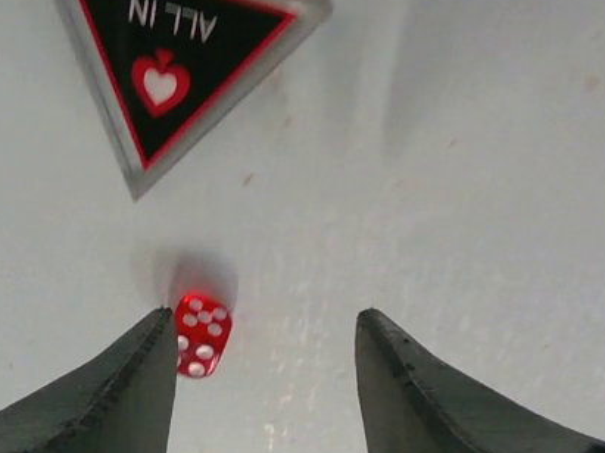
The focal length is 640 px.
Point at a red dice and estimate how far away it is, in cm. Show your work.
Position in the image: (203, 318)
Edge pixels: (203, 294), (203, 377)
Span in pixels = 377 - 294 = 83 px
Real span ~ 2.5 cm
Depth = focal length * real span / span in pixels = 640 * 2.5 / 83 = 19.3 cm
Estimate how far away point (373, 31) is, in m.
0.149
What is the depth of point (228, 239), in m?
0.183
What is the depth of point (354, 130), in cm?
16.2
